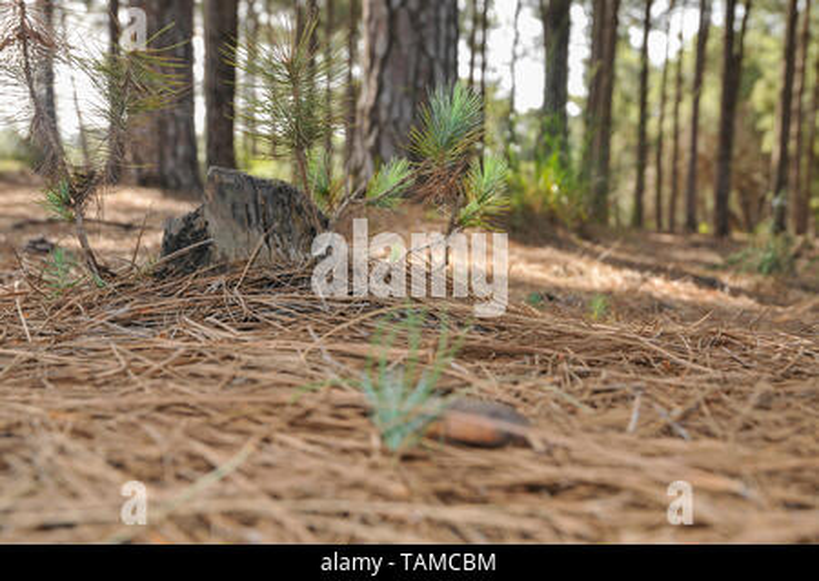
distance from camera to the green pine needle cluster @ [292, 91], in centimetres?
103.1 cm.
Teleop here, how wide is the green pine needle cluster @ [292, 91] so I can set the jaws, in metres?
0.144 m.
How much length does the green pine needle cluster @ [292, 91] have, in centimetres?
23.0 cm.
